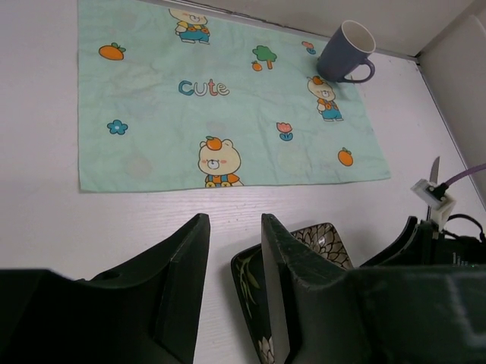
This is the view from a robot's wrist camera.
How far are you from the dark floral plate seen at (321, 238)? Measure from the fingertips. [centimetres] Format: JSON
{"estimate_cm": 34.1}
